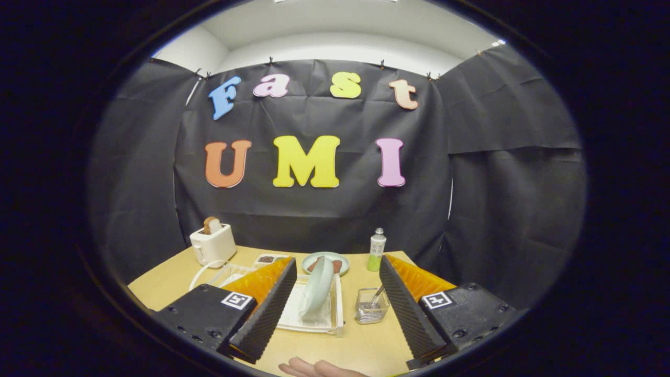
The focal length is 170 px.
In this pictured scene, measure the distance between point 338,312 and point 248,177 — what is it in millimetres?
814

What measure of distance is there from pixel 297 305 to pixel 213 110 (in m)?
1.225

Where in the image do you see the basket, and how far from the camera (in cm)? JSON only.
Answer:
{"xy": [370, 310], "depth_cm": 30.9}

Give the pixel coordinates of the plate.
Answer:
[317, 287]

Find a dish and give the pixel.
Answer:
(322,265)

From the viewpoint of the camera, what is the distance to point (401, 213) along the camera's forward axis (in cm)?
91.0

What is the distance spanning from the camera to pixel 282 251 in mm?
860

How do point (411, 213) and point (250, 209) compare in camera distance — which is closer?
point (250, 209)

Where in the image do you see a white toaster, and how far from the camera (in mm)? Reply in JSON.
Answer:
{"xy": [212, 244], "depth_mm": 482}

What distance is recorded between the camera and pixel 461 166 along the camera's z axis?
0.795 metres

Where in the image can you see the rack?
(335, 314)

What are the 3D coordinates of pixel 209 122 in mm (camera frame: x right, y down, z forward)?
(-802, -501, 706)

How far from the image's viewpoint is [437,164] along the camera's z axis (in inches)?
35.25

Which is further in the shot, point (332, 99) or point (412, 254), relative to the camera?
point (412, 254)

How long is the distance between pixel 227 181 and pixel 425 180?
1135 millimetres

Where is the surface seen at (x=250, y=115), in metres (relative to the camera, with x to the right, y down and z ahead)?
(-0.501, -0.497, 0.753)

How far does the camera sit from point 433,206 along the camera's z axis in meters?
0.909

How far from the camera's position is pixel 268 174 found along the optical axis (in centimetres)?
81.8

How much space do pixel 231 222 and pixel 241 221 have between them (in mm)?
67

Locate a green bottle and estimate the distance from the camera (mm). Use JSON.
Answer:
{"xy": [376, 250], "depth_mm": 605}

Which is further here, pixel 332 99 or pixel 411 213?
pixel 411 213

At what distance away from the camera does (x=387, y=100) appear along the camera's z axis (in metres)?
0.846

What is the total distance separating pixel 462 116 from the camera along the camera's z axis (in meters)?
0.700
